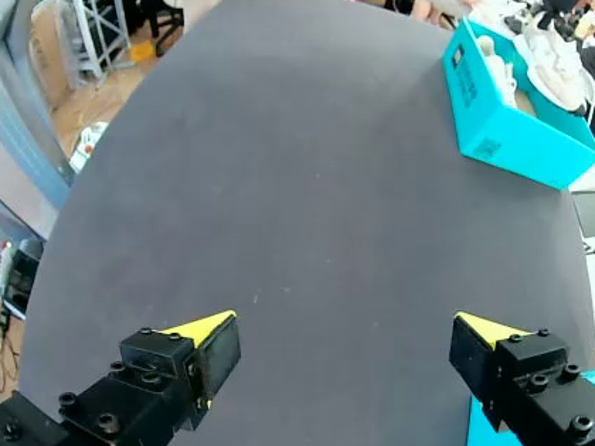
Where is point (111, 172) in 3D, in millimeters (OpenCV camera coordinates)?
(-302, -75, 406)

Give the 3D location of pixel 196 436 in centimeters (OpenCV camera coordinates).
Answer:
(-12.9, 24.6, 26.8)

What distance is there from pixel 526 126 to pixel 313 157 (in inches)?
14.37

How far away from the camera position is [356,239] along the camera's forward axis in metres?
0.391

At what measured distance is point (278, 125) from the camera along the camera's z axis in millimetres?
468

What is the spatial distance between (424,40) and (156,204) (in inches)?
30.83

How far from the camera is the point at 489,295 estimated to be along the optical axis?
36.5cm

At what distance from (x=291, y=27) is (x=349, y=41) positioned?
14.9 cm

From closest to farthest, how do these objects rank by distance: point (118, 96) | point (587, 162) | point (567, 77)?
point (567, 77)
point (587, 162)
point (118, 96)

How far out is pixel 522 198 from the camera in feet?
1.475

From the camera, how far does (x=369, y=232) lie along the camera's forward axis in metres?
0.396

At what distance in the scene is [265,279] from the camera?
359 mm

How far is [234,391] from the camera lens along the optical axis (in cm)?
29.8

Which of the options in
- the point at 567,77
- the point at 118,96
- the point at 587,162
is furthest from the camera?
the point at 118,96

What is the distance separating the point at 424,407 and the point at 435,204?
299mm

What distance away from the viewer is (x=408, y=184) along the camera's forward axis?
43.7 cm

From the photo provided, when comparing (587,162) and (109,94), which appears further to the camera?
(109,94)

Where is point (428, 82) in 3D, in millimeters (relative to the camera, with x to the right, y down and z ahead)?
(285, -317, 569)

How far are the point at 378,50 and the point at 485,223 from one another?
18.69 inches

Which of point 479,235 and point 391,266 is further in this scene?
point 479,235

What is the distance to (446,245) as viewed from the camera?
15.60 inches

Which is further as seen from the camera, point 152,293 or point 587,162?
point 587,162

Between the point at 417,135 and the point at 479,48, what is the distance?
0.779ft
